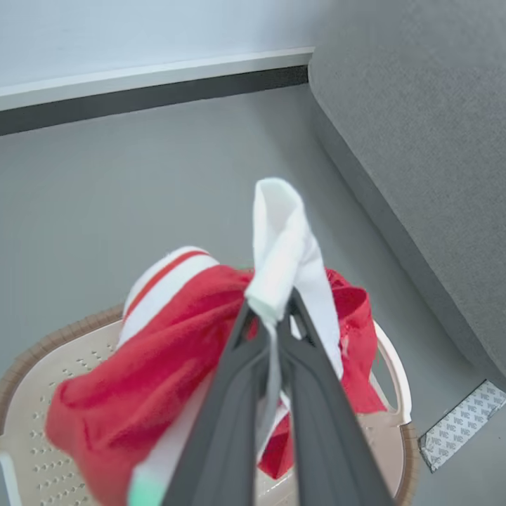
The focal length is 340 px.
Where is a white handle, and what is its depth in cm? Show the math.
Position in the image: (400, 415)
Edge pixels: (388, 339), (404, 424)
Size in the image = √((404 - 388)² + (424 - 339)²) = 86 px
Real size ≈ 7.0 cm
Distance from the camera = focal length × real size / size in the image = 340 × 7.0 / 86 = 27.7 cm
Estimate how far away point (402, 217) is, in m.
0.420
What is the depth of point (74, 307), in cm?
39.5
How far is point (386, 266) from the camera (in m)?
0.529
